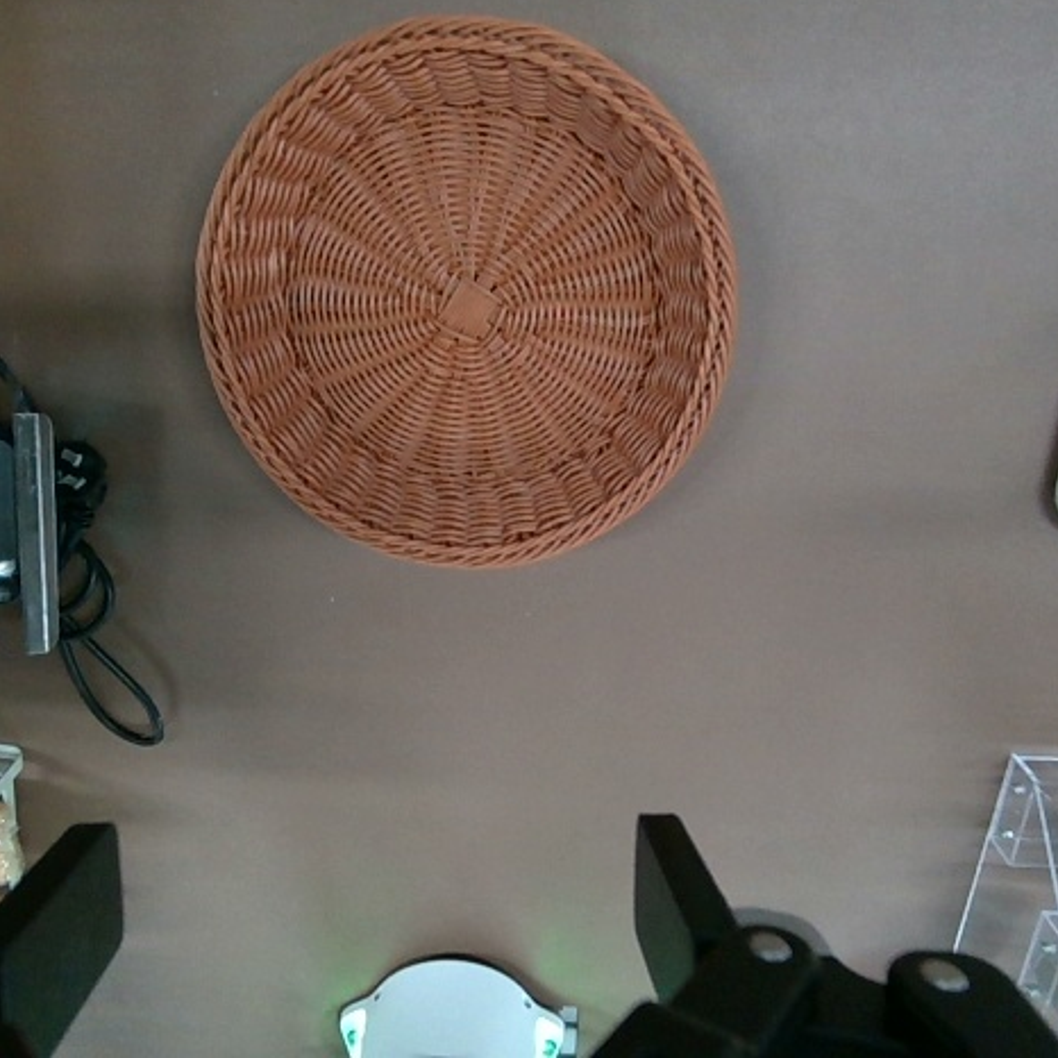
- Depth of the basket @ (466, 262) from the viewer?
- 50.8 cm
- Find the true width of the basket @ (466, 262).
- 28.9 cm
